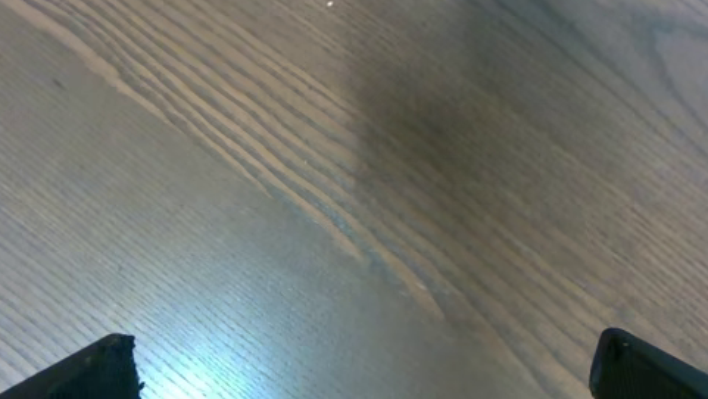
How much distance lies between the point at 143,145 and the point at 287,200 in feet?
0.32

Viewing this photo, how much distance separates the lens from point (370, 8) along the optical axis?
325 millimetres

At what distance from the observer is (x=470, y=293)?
0.31 metres

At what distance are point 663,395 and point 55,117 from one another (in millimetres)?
340

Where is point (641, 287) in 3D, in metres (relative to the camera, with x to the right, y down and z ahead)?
(0.192, 0.059, 0.319)

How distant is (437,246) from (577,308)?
0.333 ft

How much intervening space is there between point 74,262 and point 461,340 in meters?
0.25

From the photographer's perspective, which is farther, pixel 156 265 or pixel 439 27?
pixel 439 27

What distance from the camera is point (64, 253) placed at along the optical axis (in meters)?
0.29

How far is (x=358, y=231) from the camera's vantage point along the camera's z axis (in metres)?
0.31

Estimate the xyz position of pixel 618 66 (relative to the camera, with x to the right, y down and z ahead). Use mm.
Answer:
(188, -94, 335)

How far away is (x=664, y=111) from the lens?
13.14 inches

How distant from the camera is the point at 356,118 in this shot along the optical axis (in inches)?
12.45

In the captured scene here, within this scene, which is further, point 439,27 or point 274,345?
point 439,27

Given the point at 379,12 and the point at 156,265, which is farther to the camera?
the point at 379,12

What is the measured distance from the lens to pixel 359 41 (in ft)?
1.06

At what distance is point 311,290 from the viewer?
302mm

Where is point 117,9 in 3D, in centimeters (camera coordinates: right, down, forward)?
(-15.7, -12.6, 31.2)

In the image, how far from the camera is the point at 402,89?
1.052ft

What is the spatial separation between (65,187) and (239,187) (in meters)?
0.11

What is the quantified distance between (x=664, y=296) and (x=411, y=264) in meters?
0.17
